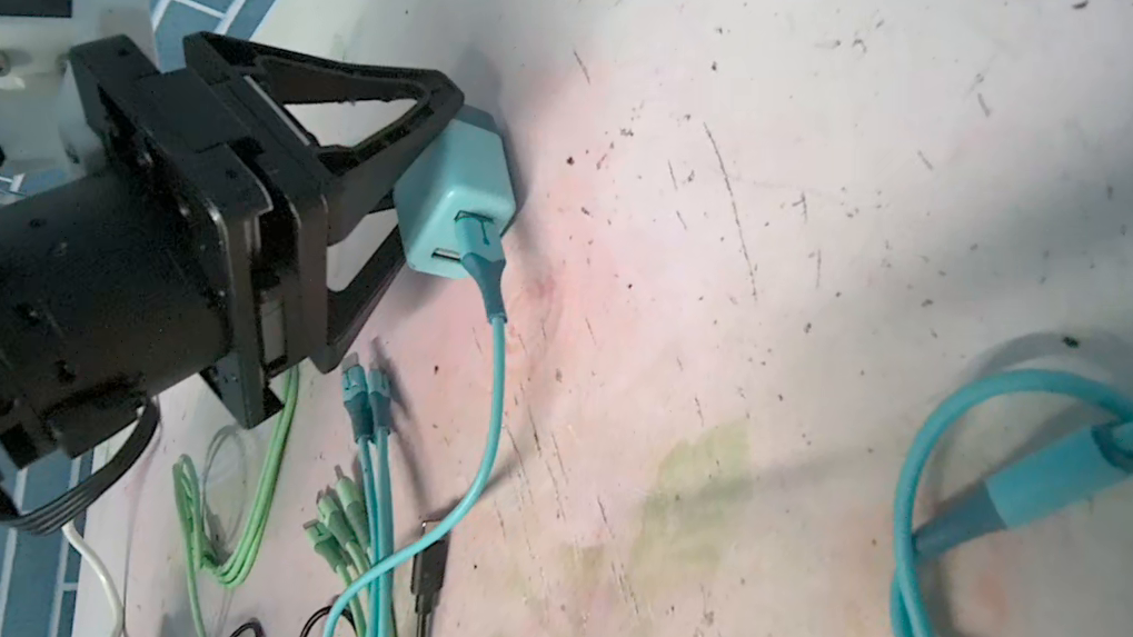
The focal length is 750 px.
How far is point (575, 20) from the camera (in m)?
0.257
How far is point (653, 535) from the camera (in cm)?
19.6
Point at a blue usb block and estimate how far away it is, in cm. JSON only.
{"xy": [453, 187], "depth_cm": 24.8}
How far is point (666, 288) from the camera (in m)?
0.206
